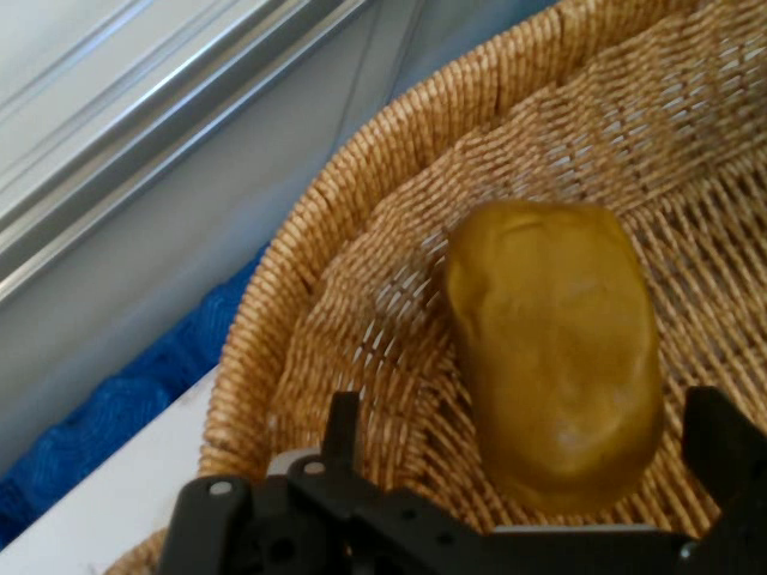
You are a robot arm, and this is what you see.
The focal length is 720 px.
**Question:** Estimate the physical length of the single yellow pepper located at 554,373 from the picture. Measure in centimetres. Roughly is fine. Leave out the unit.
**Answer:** 8

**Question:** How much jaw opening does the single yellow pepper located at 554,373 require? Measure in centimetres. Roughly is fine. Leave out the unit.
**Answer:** 5

